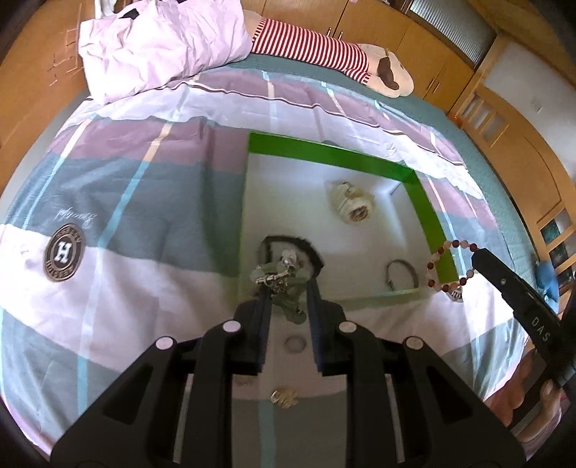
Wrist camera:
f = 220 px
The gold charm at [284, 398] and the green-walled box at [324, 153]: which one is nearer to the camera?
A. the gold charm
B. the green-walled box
A.
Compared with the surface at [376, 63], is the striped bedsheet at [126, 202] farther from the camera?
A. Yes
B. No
B.
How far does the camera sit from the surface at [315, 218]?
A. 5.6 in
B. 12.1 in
B.
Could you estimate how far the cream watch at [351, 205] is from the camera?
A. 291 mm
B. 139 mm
A.
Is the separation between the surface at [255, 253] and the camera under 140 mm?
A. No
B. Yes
A.
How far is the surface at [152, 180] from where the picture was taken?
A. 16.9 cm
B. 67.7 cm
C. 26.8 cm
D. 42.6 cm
C.
